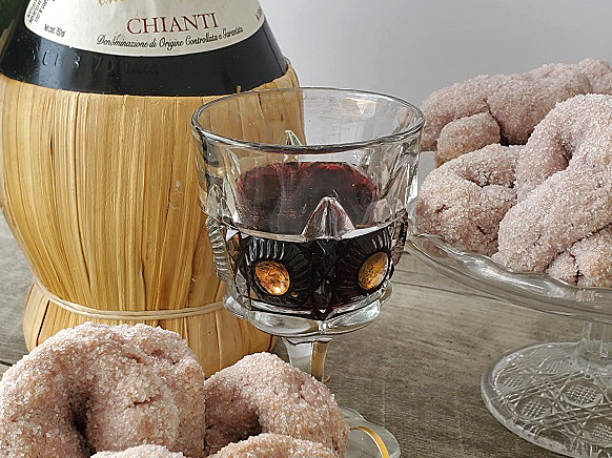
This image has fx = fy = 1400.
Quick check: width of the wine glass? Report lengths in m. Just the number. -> 0.07
